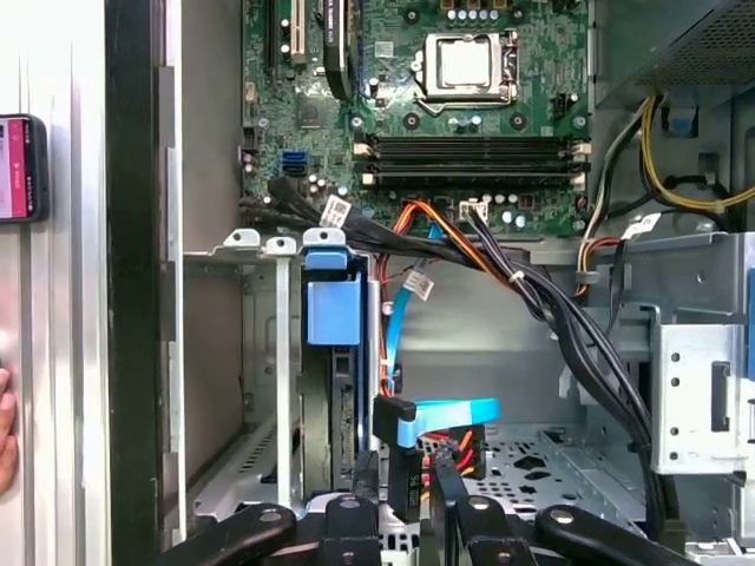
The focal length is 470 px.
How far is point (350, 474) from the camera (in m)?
0.200
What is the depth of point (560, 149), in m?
0.321
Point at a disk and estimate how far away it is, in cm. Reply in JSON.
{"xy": [332, 311], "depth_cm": 19.4}
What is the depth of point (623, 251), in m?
0.265
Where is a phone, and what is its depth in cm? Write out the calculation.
Pixel: (18, 165)
Opposite edges: (24, 113), (24, 222)
Span in pixels = 222 - 113 = 109 px
True span ≈ 7.9 cm
Distance from the camera = focal length × true span / span in pixels = 470 × 7.9 / 109 = 34.1 cm
